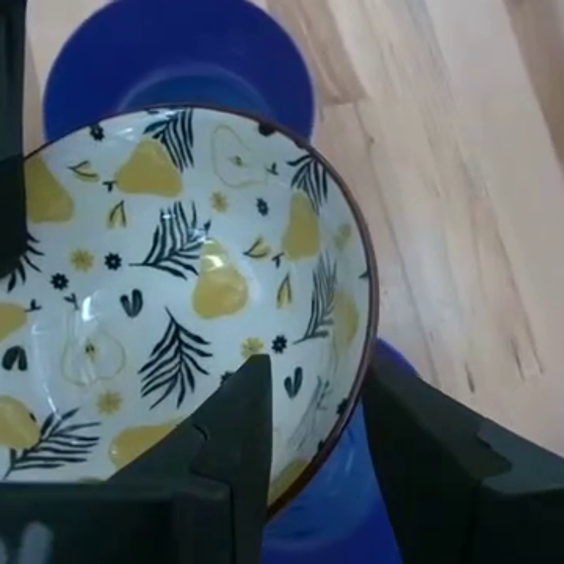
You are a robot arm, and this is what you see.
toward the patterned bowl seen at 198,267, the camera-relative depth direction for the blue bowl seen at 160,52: closer
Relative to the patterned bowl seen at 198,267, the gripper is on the right.
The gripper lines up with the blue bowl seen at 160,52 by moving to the left.
